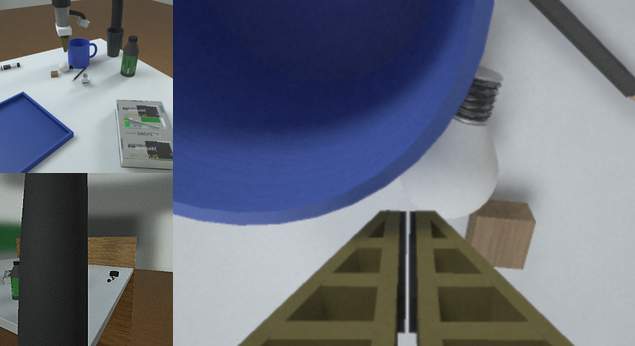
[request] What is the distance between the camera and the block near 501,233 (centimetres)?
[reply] 18.2
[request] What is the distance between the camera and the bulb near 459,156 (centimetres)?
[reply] 14.5
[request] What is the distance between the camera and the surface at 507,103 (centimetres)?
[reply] 17.0
